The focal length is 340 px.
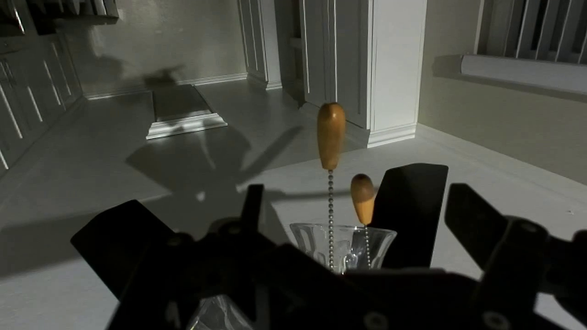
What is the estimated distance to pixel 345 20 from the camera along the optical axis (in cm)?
192.6

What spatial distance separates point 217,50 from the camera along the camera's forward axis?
395.7 centimetres

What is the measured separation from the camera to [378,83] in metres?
1.840

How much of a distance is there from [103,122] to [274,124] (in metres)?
1.353

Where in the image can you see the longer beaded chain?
(330, 210)

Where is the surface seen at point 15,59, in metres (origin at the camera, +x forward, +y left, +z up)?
(1.962, 1.630, 0.617)

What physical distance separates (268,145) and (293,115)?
0.647 meters

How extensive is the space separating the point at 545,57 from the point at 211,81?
337.2 cm

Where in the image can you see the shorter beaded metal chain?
[367, 243]

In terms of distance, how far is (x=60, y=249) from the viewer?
1.092m

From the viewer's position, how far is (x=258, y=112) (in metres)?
2.597

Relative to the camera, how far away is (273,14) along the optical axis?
11.190ft

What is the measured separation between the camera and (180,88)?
11.342 feet

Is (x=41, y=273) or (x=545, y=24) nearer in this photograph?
(x=41, y=273)

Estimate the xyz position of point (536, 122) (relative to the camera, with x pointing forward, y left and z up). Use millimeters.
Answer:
(1382, -989, 179)

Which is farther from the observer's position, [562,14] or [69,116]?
[69,116]

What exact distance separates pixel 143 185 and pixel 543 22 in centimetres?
178.2

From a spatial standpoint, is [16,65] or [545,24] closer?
[545,24]

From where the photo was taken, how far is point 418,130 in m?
1.985
